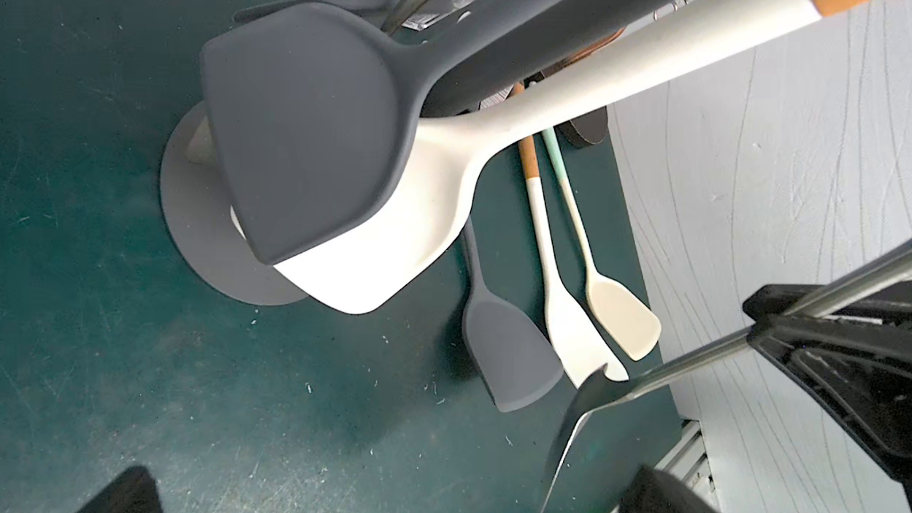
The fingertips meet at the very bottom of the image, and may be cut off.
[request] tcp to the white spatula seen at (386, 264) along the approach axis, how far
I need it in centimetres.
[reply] 12.1 centimeters
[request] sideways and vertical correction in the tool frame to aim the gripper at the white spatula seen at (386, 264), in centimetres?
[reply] Left 0.4 centimeters, down 2.5 centimeters
